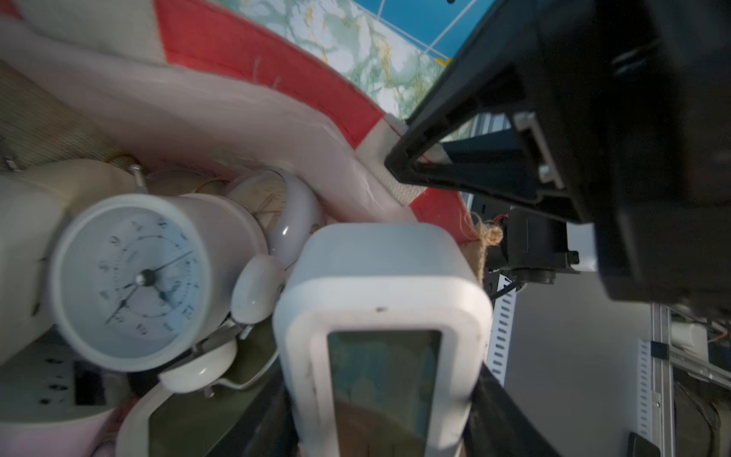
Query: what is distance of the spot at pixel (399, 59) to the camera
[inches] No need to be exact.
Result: The spot at pixel (399, 59) is at a depth of 17 in.
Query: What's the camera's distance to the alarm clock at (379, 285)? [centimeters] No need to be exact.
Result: From the viewpoint of this photo, the alarm clock at (379, 285) is 6 cm away.
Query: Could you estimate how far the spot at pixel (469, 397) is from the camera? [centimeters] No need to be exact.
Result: The estimated depth of the spot at pixel (469, 397) from the camera is 7 cm.
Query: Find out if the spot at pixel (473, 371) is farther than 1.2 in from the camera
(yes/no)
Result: Yes
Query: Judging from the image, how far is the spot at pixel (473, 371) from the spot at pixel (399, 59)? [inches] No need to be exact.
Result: distance from the spot at pixel (473, 371) to the spot at pixel (399, 59) is roughly 18 in
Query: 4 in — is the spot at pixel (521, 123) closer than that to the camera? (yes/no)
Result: Yes
